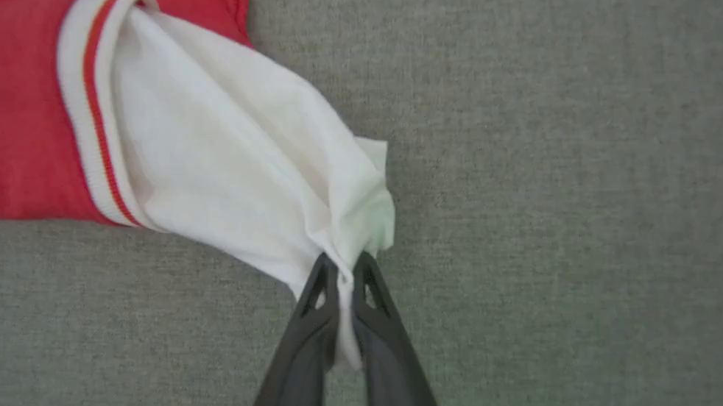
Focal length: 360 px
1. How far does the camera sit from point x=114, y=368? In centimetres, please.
12.1 centimetres.
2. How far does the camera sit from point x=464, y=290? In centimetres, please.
11.7 centimetres.
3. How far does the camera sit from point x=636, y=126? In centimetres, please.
12.3 centimetres.
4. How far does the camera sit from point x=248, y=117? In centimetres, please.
10.6 centimetres.
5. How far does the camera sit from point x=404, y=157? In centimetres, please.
12.3 centimetres.
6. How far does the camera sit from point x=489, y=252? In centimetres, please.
11.8 centimetres.
